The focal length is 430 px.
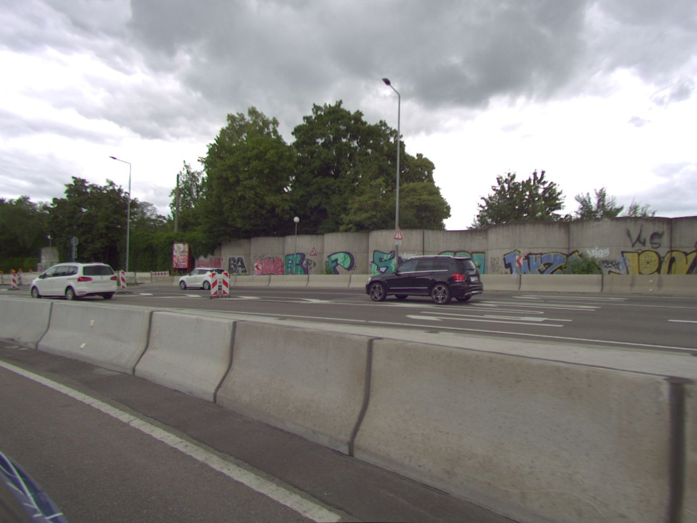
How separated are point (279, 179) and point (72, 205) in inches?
935

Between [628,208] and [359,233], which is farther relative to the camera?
[359,233]

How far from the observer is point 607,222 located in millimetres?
22355

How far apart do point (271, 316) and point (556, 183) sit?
26.8m

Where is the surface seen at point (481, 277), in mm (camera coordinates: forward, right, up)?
(13689, 4228, -511)

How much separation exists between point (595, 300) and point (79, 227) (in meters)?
53.2

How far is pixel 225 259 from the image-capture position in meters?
43.3

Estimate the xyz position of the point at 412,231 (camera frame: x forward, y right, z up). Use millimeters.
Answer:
(30307, 4511, 2052)

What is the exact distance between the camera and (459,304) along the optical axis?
14667 millimetres

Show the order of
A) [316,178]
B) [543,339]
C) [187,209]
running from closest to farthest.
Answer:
[543,339] < [316,178] < [187,209]

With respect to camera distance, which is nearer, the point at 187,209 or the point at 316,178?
the point at 316,178

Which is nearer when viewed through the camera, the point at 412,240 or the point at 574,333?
the point at 574,333

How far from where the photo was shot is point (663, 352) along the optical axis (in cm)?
650

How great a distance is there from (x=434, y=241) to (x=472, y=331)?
73.1 ft

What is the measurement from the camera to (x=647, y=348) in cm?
689

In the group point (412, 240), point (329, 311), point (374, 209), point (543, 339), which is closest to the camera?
point (543, 339)

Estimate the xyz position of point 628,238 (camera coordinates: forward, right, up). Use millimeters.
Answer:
(21808, 14380, 1132)

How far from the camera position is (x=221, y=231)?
41.6m

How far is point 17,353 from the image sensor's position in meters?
7.95

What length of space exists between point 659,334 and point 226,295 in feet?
55.9

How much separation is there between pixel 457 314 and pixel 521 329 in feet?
9.01

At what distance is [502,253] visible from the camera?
84.2 feet

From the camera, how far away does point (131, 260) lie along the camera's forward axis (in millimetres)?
49239
